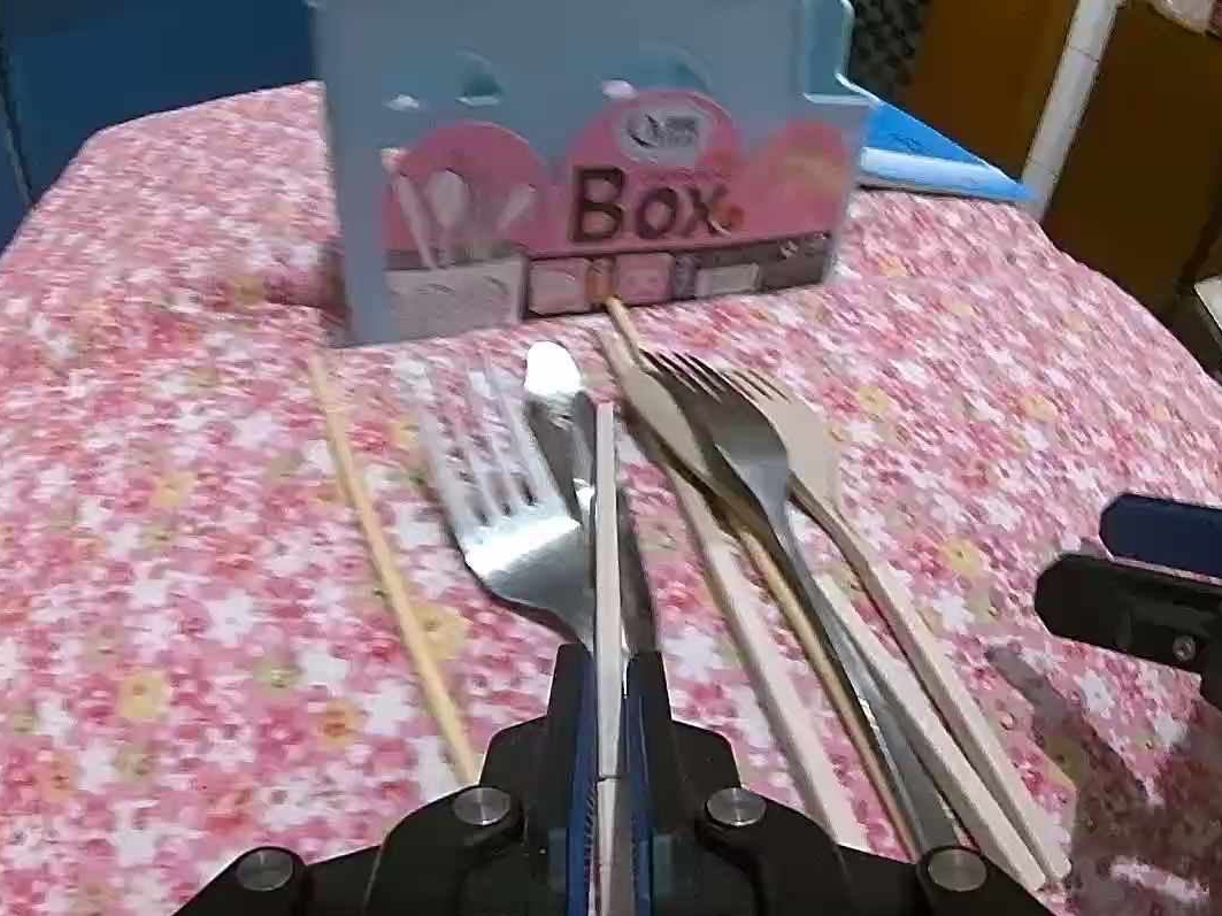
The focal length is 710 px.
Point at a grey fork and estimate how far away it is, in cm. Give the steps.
Pixel: (515, 530)
Edges: (459, 547), (561, 496)
Span in pixels = √((561 - 459)² + (547 - 496)²) = 114 px
Physical span ≈ 2.7 cm
Distance = focal length · physical span / span in pixels = 710 · 2.7 / 114 = 16.8 cm
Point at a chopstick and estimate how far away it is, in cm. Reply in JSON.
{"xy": [330, 401], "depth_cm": 18.9}
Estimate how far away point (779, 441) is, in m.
0.175
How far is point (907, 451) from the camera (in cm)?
19.7
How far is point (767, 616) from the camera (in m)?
0.157
